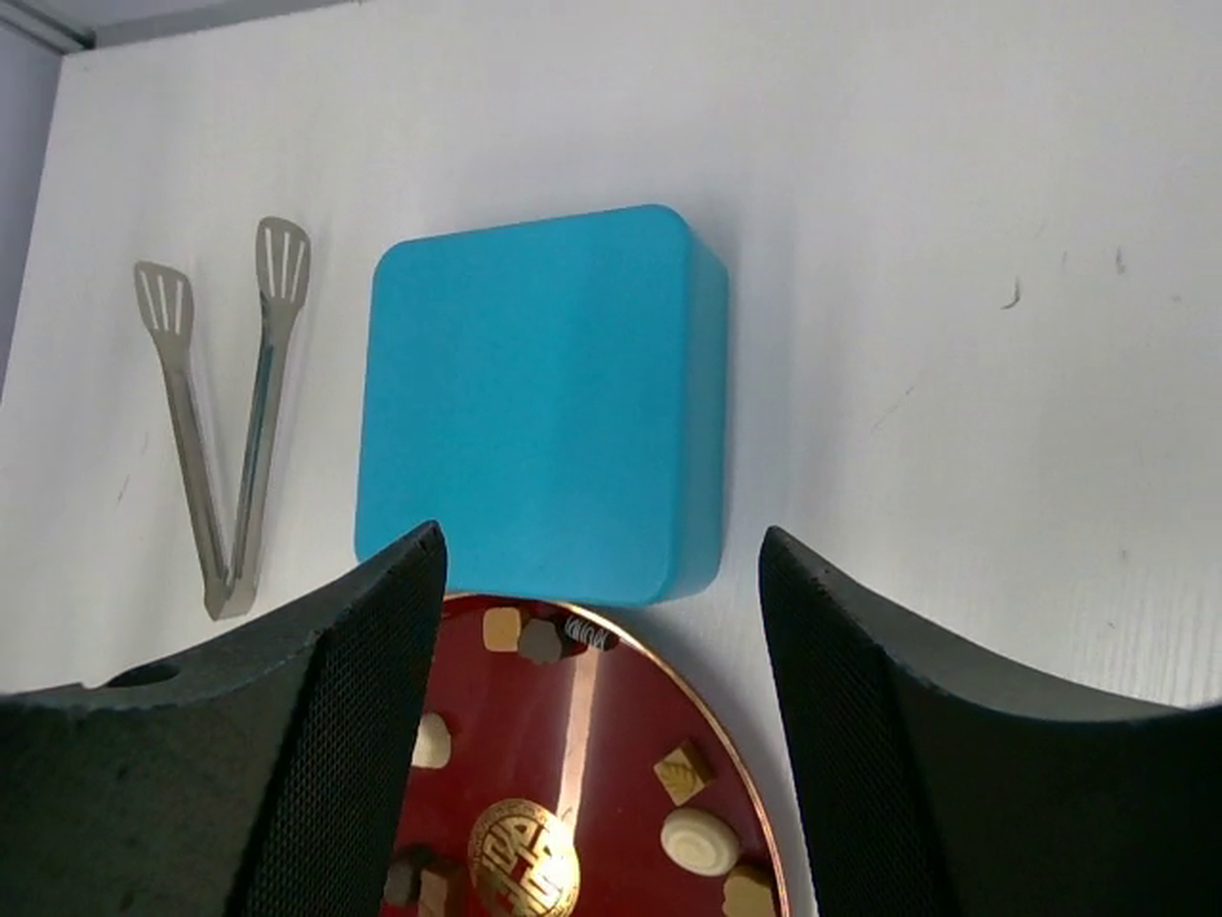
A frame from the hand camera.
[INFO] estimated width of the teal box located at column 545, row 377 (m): 0.189
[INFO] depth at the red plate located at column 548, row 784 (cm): 40.1
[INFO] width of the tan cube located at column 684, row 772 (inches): 0.9
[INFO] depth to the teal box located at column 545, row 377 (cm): 35.3
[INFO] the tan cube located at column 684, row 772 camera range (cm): 35.9
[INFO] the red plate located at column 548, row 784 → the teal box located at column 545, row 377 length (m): 0.219
